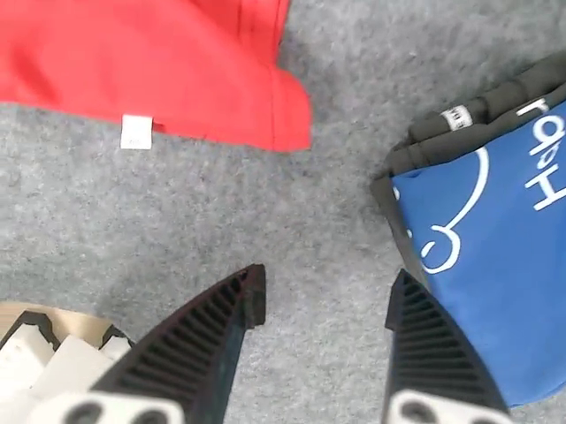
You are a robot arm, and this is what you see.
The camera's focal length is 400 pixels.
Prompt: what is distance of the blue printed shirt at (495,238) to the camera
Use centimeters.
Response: ~20.0cm

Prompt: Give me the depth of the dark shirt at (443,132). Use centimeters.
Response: ~20.4cm

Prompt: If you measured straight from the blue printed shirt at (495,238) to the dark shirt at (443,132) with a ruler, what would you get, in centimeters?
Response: ~5.9cm

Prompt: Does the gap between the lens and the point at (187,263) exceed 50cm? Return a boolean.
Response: False

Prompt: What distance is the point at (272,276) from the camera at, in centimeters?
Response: ~24.2cm

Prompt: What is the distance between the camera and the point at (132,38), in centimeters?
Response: ~19.0cm

